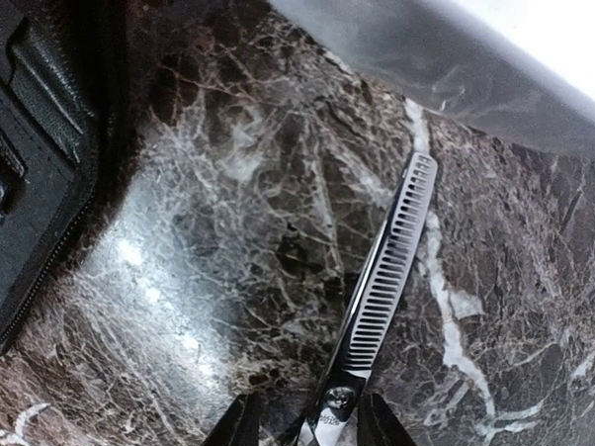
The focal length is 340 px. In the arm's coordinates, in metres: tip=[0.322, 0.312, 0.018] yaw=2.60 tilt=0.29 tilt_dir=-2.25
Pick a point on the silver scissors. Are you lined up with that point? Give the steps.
Silver scissors: at (387, 266)
Spot straight below the gripper: (308, 404)
Offset right in the picture ≈ 0.023 m
Offset up in the picture ≈ 0.044 m
Picture right, in the arm's axes = (cos(yaw), sin(yaw)) = (cos(2.60), sin(2.60)) = (-0.857, 0.516)
Picture up, in the arm's axes = (-sin(yaw), cos(yaw)) = (-0.516, -0.857)
Move = offset right × picture right + offset up × picture up = 0.023 × (-0.857, 0.516) + 0.044 × (-0.516, -0.857) = (-0.042, -0.026) m
Goal = tip + move = (0.322, 0.312) + (-0.042, -0.026) = (0.280, 0.286) m
Distance to move = √((-0.042)² + (-0.026)²) = 0.049 m
Lined up (within 0.02 m)? 0.049 ≥ 0.02, so no
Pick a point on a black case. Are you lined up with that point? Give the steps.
Black case: at (62, 46)
Spot straight below the gripper: (308, 404)
Offset right in the picture ≈ -0.068 m
Offset up in the picture ≈ 0.109 m
Picture right, in the arm's axes = (cos(yaw), sin(yaw)) = (cos(2.60), sin(2.60)) = (-0.857, 0.516)
Picture up, in the arm's axes = (-sin(yaw), cos(yaw)) = (-0.516, -0.857)
Move = offset right × picture right + offset up × picture up = -0.068 × (-0.857, 0.516) + 0.109 × (-0.516, -0.857) = (0.002, -0.129) m
Goal = tip + move = (0.322, 0.312) + (0.002, -0.129) = (0.324, 0.183) m
Distance to move = √(0.002² + (-0.129)²) = 0.129 m
Lined up (within 0.02 m)? 0.129 ≥ 0.02, so no
